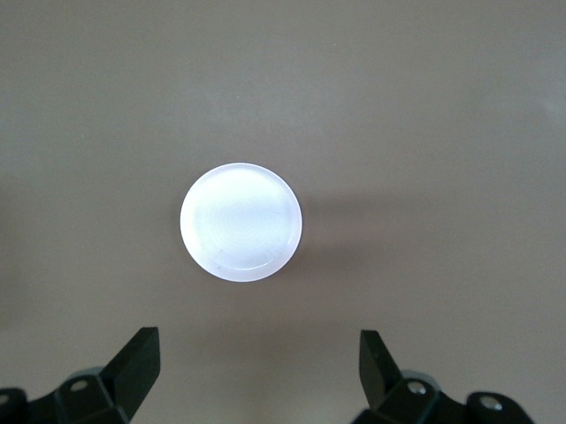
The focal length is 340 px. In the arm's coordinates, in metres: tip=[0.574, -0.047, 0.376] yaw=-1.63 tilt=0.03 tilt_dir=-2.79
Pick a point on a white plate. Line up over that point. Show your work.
White plate: at (240, 211)
Where the gripper would land: (272, 216)
Error right in the image ≈ -0.049 m
Error up in the image ≈ 0.009 m
Image right, in the arm's axes = (cos(yaw), sin(yaw)) = (cos(-1.63), sin(-1.63)) = (-0.059, -0.998)
Image up, in the arm's axes = (-sin(yaw), cos(yaw)) = (0.998, -0.059)
Move = error right × image right + error up × image up = -0.049 × (-0.059, -0.998) + 0.009 × (0.998, -0.059) = (0.012, 0.048) m
New position = tip + move = (0.574, -0.047) + (0.012, 0.048) = (0.586, 0.001) m
Distance to move = √(0.012² + 0.048²) = 0.049 m
Lined up before moving (within 0.02 m)? 0.049 ≥ 0.02, so no
